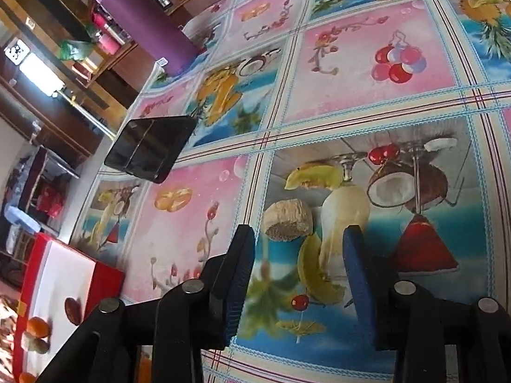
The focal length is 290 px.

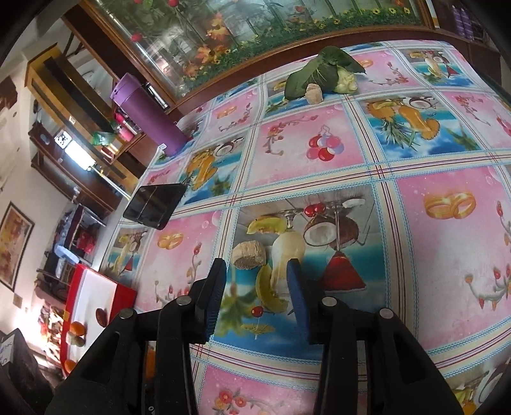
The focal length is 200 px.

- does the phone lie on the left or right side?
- Left
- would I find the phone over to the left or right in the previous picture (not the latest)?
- Left
